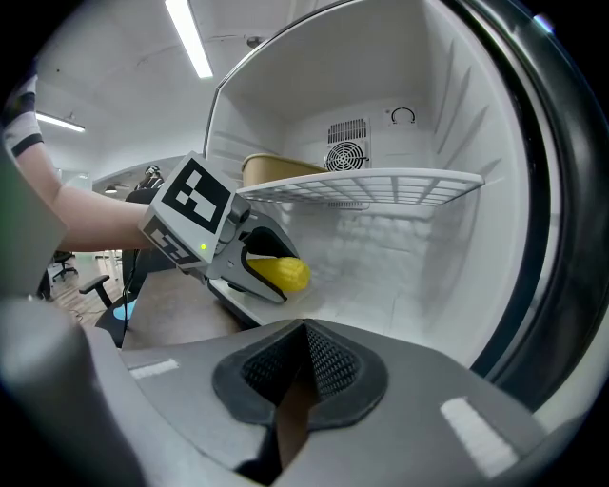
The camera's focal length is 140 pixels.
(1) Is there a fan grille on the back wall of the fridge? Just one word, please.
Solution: Yes
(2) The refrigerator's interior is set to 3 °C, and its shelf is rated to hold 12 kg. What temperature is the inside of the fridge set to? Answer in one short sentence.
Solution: The fridge's interior is set to 3 °C.
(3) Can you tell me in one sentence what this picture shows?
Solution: A gripper marked with black-and-white square patterns is holding a yellow object inside an open white refrigerator compartment.
(4) whats closer to the camera the surface at (404, 209) or the surface at (214, 261)
Solution: Pretty sure it's the surface at (214, 261).
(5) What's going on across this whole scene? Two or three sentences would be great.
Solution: A wide-angle view looks into an open, mostly empty fridge with a white wire shelf, on which a tan container sits. Someone's arm reaches in from the left beside a gripper that holds something yellow below the shelf. Behind it is a bright room with ceiling lights and office chairs.
